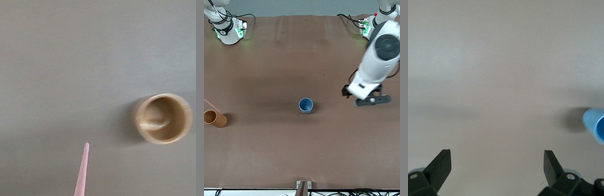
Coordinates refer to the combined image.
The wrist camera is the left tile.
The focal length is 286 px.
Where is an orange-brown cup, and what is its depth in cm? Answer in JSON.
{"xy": [163, 119], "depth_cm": 55.0}
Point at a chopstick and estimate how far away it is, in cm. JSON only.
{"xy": [79, 181], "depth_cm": 20.8}
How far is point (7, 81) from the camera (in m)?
0.58
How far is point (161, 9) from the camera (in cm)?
54.6
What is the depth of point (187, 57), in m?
0.55
